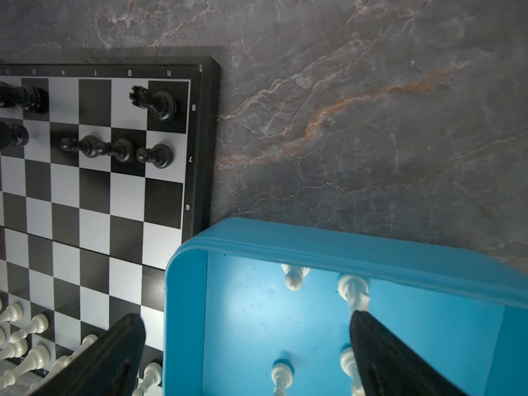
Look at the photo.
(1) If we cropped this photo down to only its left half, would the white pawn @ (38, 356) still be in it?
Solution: yes
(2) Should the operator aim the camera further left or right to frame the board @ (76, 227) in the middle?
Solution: left
